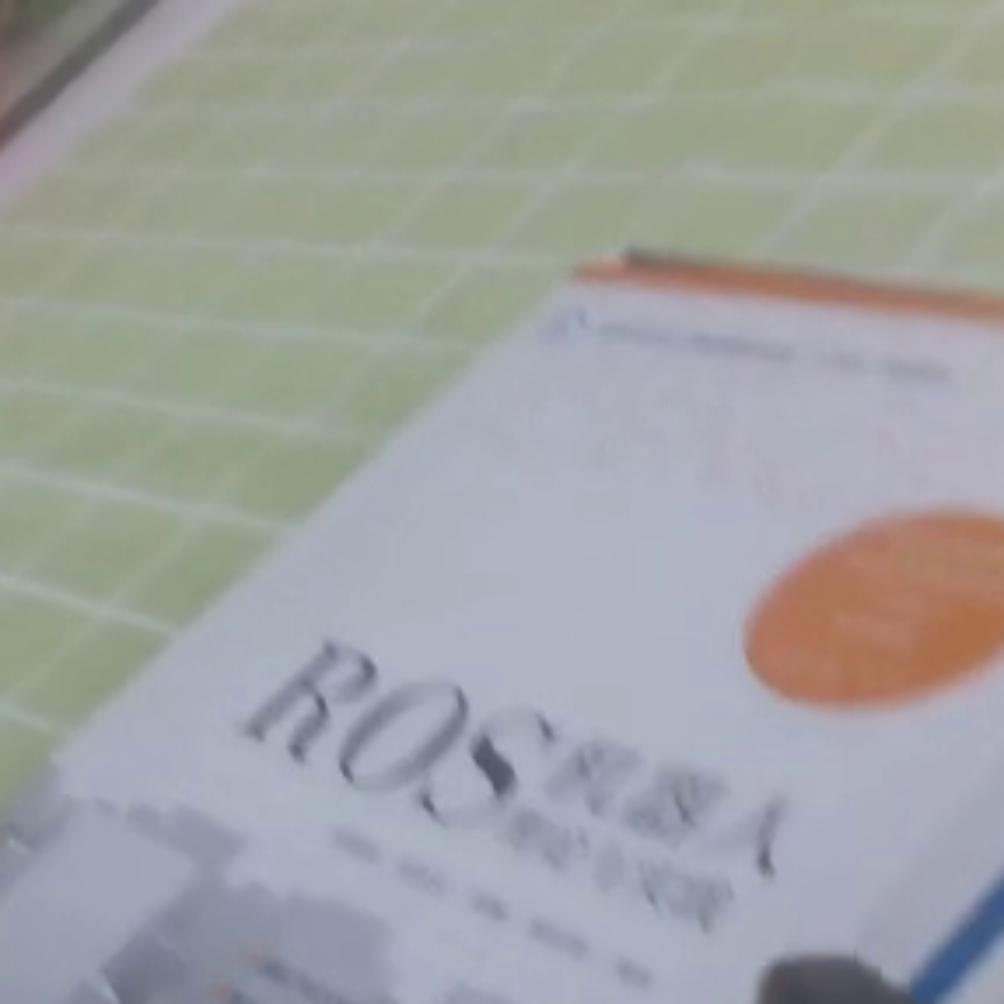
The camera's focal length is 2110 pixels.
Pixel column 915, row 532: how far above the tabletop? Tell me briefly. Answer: Its height is 34 millimeters.
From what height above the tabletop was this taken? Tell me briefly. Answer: The camera is at 269 millimeters.
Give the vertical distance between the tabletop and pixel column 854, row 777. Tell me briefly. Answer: It's 32 millimeters up.
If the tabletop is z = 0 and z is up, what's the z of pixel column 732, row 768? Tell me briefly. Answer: It's 33 millimeters up.
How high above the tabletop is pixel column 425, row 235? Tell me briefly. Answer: It's 0 millimeters up.
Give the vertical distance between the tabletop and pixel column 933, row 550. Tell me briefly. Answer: Its height is 33 millimeters.
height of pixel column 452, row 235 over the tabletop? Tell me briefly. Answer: It's 0 millimeters up.
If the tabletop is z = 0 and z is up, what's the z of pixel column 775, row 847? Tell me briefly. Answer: It's 32 millimeters up.
